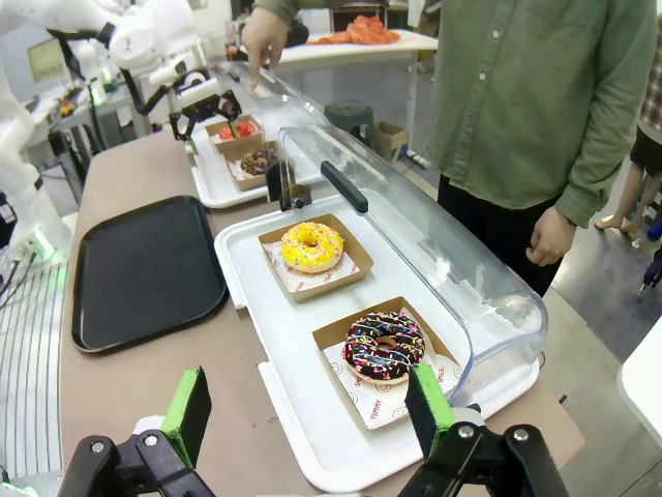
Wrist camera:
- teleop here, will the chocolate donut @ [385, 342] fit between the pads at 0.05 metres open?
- no
